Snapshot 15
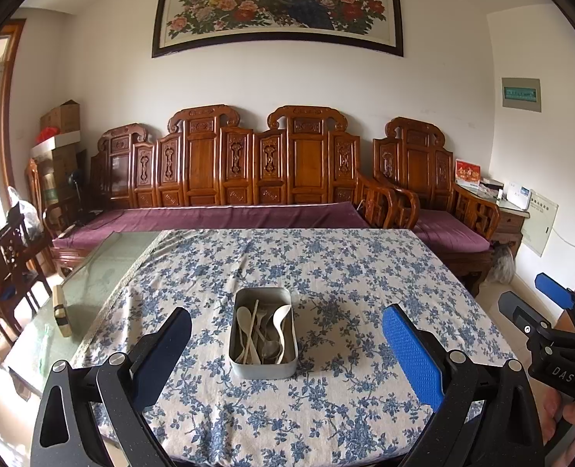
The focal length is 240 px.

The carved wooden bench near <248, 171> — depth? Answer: ~1.503 meters.
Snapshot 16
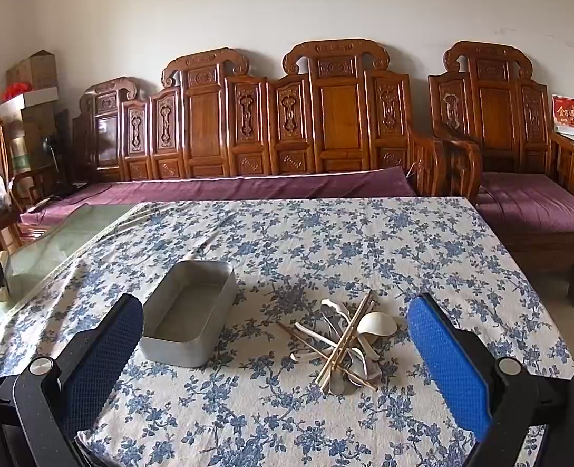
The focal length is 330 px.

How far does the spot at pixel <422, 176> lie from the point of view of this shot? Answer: ~1.168 meters.
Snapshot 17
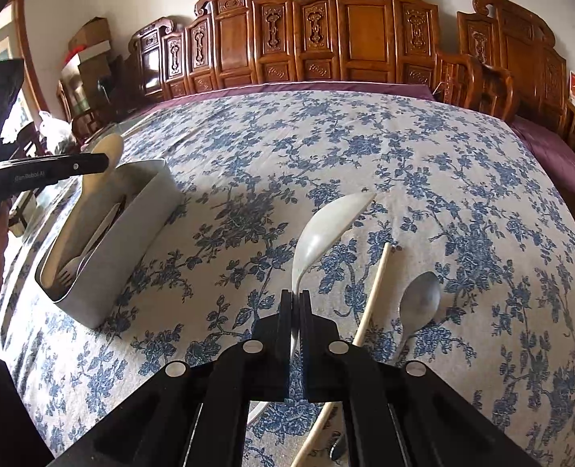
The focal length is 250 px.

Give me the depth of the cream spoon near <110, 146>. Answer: ~0.177 meters.
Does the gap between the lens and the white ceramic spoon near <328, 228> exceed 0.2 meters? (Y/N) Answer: N.
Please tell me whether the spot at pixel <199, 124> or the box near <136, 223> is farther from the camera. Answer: The spot at pixel <199, 124>.
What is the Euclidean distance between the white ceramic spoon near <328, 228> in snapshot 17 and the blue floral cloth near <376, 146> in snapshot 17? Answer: ~0.251 meters.
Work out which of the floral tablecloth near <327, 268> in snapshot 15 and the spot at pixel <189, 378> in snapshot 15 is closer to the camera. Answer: The spot at pixel <189, 378> in snapshot 15.
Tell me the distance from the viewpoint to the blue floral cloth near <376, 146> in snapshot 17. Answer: ~0.315 meters.
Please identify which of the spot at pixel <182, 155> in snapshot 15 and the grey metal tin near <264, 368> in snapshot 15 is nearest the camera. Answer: The grey metal tin near <264, 368> in snapshot 15.
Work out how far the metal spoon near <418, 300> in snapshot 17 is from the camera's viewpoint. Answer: ~0.157 meters.
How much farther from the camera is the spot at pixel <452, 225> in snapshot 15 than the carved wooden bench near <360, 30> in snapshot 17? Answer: 0.441 meters.
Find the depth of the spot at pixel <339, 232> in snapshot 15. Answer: ~0.930 meters.
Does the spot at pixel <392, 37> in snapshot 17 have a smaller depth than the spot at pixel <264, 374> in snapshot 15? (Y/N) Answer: N.
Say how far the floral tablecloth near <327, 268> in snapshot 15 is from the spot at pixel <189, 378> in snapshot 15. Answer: ~0.486 meters.
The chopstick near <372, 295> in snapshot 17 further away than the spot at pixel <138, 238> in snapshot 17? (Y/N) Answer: N.
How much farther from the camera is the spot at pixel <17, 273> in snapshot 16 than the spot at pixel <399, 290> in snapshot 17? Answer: 0.500 meters.
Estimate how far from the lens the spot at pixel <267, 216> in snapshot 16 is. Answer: ~0.878 meters.
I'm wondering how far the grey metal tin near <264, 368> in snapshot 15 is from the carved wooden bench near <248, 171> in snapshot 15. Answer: ~1.329 meters.
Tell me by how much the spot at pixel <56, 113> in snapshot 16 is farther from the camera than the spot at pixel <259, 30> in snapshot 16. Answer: ~0.371 meters.
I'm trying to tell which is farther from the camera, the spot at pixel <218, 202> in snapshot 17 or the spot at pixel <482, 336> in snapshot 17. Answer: The spot at pixel <218, 202> in snapshot 17.
